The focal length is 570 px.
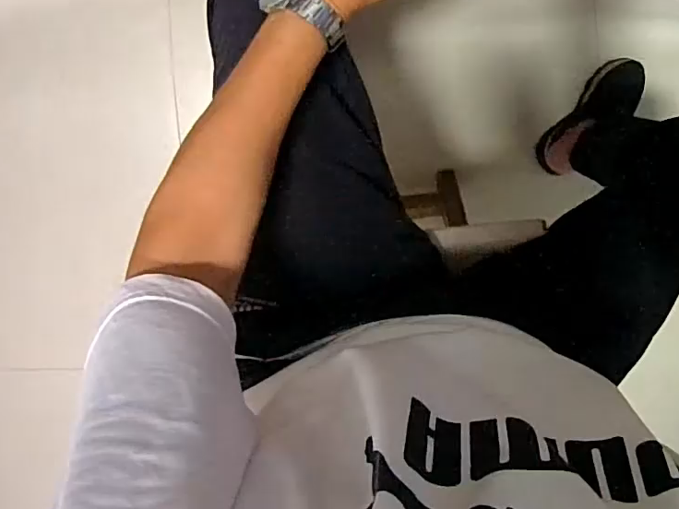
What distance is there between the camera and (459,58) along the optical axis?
0.966m

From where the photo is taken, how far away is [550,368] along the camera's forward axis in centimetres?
38.1

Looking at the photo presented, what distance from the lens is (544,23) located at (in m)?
0.932

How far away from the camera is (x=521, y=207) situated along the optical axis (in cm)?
93.5

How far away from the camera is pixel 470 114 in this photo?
988 mm

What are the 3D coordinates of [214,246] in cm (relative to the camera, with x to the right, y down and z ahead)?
(-8.2, -0.4, 36.6)

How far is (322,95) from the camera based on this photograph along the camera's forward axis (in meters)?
0.458

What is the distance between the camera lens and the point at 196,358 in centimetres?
30.5

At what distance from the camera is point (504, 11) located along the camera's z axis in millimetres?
939

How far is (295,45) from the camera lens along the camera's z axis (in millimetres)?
385
